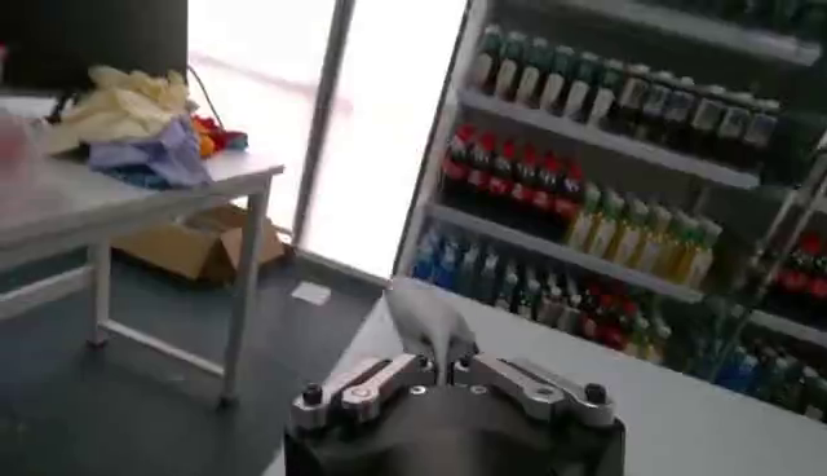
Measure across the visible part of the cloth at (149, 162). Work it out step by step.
Physical size ≈ 15.6 cm
Edge pixels: (113, 174), (198, 147)
Apparent size = sqrt((198 - 113)^2 + (174 - 147)^2) = 89 px
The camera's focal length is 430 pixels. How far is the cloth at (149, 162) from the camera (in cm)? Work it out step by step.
Distance = focal length * physical size / apparent size = 430 * 15.6 / 89 = 75.4 cm
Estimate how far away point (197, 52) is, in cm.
209.1
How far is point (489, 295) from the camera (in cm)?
141.5
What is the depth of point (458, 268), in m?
1.423
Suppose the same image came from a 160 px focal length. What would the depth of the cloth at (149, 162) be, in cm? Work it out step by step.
Distance = focal length * physical size / apparent size = 160 * 15.6 / 89 = 28.0 cm
